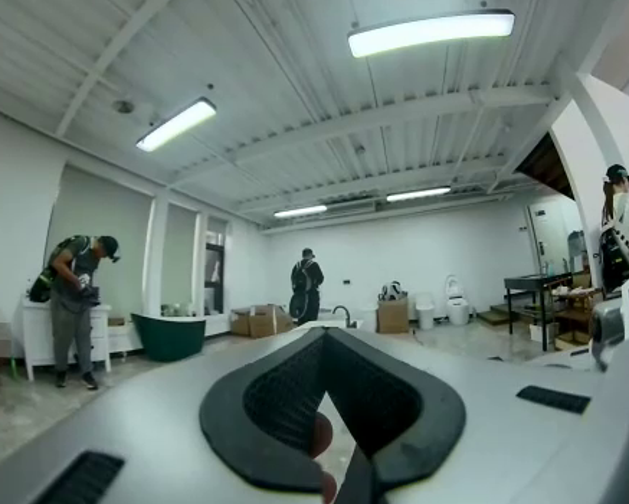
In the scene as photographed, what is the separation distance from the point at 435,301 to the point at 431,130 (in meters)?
3.61

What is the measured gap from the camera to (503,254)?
393.2 cm

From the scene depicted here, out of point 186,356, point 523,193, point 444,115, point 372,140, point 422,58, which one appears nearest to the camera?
point 422,58

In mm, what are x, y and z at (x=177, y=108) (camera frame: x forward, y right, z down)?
(1801, -1496, -1475)

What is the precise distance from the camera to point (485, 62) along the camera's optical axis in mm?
1201

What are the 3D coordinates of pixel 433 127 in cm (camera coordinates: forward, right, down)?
(226.5, 154.2, -156.5)

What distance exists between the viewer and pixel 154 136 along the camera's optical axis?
5.765ft

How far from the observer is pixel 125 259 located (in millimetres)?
2774

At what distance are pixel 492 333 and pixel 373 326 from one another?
7.470 feet

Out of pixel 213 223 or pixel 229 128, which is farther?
pixel 213 223

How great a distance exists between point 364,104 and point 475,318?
4.72m

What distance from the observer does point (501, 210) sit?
12.919 feet

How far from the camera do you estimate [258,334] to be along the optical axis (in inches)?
173.90

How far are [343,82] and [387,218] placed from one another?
3575mm

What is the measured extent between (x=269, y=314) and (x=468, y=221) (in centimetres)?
474.8

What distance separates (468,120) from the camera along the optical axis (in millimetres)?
2039

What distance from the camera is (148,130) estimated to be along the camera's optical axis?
2.07 metres

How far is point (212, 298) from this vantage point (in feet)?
15.05

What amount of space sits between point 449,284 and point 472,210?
5.749 feet

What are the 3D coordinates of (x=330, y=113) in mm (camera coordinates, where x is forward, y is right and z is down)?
(2101, 168, -1539)

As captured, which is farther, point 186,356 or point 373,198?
point 373,198

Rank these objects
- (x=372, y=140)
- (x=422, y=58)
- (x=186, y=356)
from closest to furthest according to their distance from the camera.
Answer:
(x=422, y=58)
(x=372, y=140)
(x=186, y=356)
